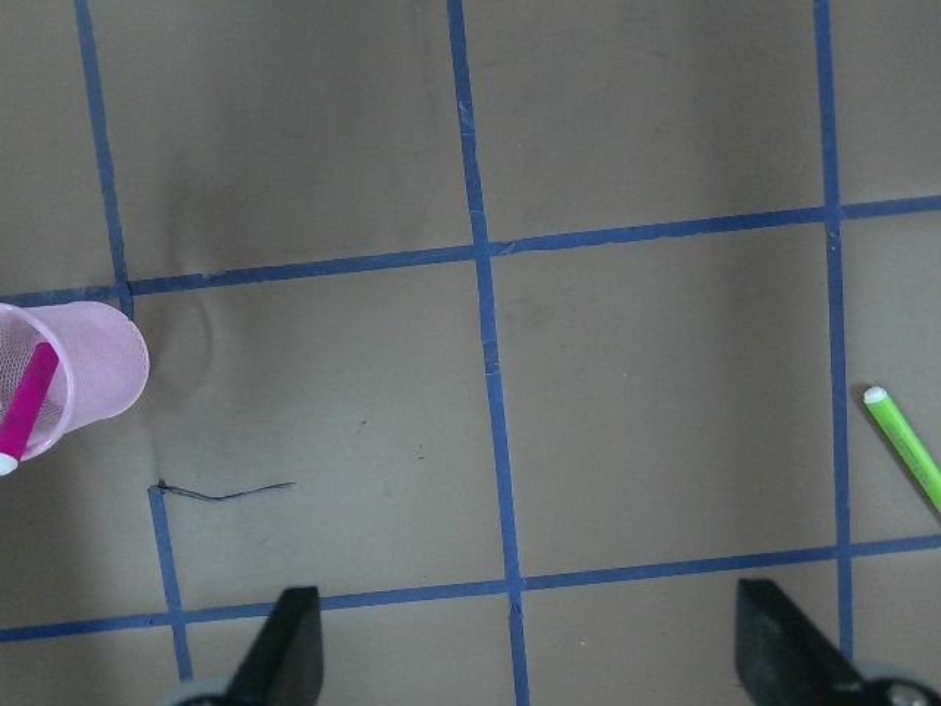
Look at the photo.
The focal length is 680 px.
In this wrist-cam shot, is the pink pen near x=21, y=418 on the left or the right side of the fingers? Left
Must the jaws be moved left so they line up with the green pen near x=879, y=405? No
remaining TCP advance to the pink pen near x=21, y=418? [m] 0.228 m
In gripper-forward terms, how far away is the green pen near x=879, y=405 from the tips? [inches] 12.0 in
